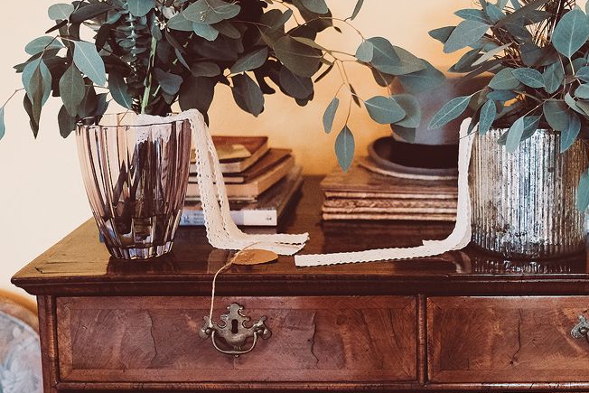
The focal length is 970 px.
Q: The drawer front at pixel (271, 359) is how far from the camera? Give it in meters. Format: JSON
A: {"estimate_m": 1.190}
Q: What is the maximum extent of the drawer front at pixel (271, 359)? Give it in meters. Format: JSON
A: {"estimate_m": 0.435}
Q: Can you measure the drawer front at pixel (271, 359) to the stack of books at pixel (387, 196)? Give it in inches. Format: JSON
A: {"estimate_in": 11.1}
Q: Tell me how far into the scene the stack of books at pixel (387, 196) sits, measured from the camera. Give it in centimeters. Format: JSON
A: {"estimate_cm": 133.5}
